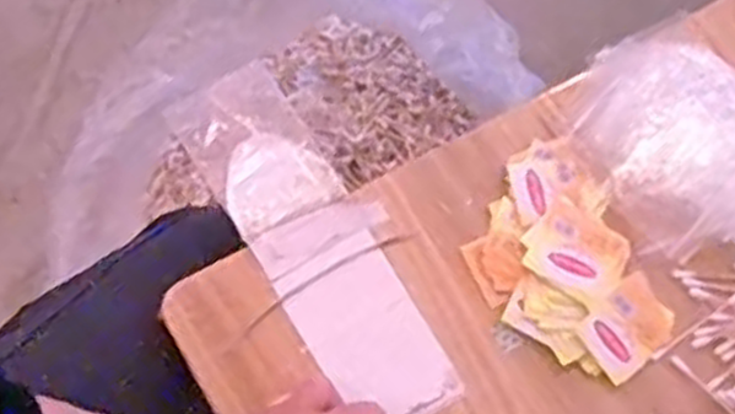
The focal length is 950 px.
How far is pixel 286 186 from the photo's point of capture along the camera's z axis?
0.533 metres

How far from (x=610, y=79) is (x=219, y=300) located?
26.2 cm

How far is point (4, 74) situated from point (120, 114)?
35.2cm

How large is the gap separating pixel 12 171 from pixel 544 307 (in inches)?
31.64

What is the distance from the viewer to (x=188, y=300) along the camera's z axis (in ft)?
1.689

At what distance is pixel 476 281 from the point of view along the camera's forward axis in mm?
530

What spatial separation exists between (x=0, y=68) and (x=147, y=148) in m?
0.360

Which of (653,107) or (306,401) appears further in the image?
(653,107)

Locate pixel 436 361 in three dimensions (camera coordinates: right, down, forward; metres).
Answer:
(0.037, 0.084, 0.515)

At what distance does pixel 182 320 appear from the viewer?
1.676 ft

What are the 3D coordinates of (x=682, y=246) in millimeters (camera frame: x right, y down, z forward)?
(178, 22, 536)

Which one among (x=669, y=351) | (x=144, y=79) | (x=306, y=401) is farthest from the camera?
(x=144, y=79)

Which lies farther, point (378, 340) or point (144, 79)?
point (144, 79)

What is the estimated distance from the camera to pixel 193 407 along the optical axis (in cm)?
50.5

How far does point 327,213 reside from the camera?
0.532 meters

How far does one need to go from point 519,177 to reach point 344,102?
470 mm

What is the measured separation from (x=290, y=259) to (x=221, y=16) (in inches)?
17.80

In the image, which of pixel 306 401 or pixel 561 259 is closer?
pixel 306 401

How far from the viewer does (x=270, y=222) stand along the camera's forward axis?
527 mm

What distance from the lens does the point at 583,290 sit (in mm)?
523

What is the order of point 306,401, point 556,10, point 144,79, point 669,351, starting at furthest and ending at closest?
point 556,10 → point 144,79 → point 669,351 → point 306,401

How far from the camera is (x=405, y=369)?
51.2 cm

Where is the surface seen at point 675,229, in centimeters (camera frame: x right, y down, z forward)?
(17.5, 1.3, 53.8)
